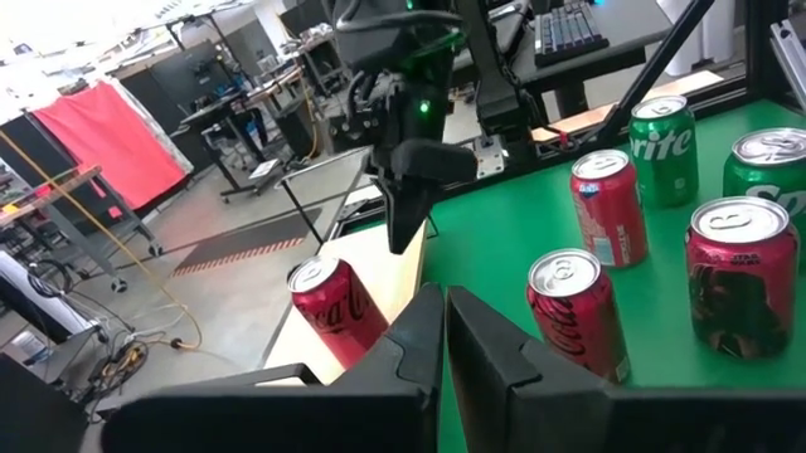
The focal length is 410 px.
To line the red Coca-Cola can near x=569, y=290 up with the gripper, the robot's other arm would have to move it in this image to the left.
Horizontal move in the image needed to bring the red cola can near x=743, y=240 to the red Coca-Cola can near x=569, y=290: left.
